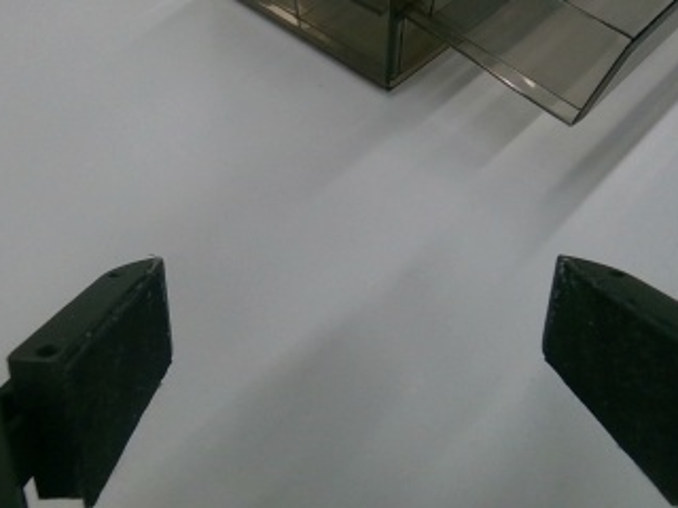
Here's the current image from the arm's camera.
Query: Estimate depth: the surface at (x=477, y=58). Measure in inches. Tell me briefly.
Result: That's 6.3 in.
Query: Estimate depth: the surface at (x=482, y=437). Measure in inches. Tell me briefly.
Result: That's 5.3 in.
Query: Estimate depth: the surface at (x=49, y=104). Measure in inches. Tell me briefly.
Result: That's 8.3 in.
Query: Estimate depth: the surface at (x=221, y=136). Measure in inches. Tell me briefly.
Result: That's 7.7 in.
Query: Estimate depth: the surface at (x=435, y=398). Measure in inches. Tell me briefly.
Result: That's 5.5 in.
